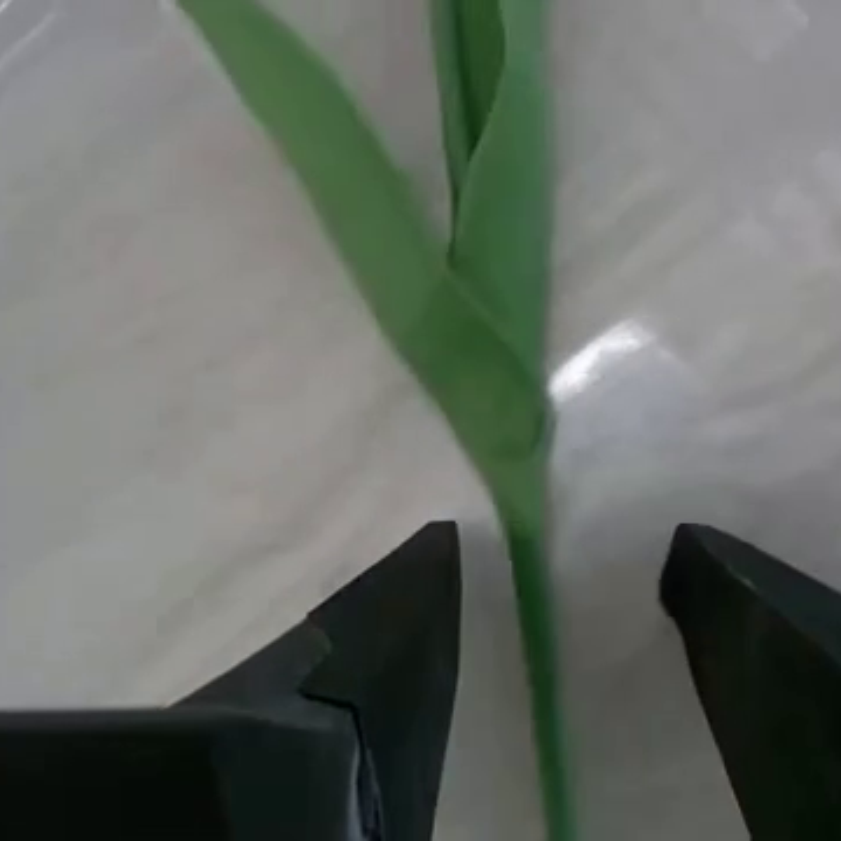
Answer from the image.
Which direction, right or left, would a robot push the long green leaf near (377, 211) to get it to the thin green stem near (536, 666)?
Answer: right
The long green leaf near (377, 211) remains still. In the picture, must the thin green stem near (536, 666) travel down or up to get to it?
Answer: up
